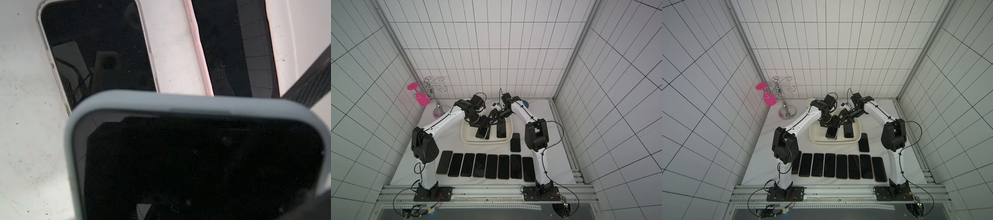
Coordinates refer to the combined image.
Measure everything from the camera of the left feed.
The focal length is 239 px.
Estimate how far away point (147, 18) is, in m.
0.20
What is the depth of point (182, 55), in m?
0.21
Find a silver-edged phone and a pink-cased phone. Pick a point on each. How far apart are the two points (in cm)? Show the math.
Silver-edged phone: pixel (96, 45), depth ≈ 18.4 cm
Pink-cased phone: pixel (231, 23), depth ≈ 21.1 cm
Difference across the image ≈ 11.3 cm
Depth difference = 21.1 - 18.4 = 2.7 cm
Total distance = sqrt(difference across the image^2 + depth difference^2) = sqrt(11.3^2 + 2.7^2) = 11.6 cm
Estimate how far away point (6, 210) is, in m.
0.20
